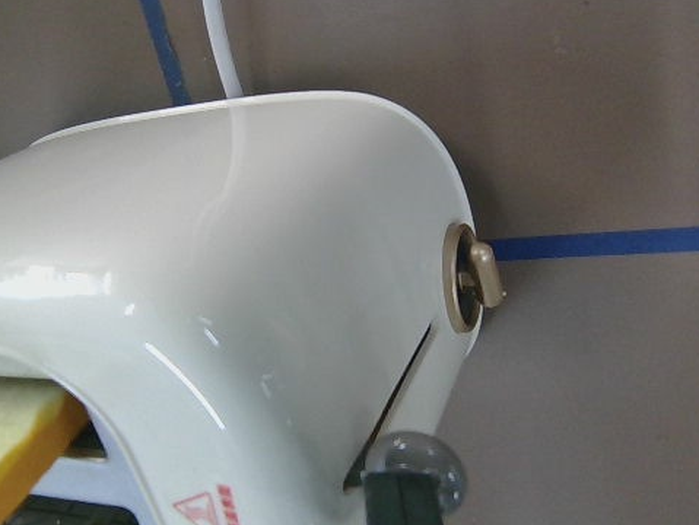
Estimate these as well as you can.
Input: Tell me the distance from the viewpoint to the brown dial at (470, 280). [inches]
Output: Approximately 9.2 inches.
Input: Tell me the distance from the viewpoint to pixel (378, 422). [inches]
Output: Approximately 6.9 inches.
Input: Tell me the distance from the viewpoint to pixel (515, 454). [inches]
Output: Approximately 12.8 inches.
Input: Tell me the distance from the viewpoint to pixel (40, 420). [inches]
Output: Approximately 6.8 inches.
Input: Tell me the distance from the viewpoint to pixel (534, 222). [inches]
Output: Approximately 10.6 inches.
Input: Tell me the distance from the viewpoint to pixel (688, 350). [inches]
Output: Approximately 10.6 inches.
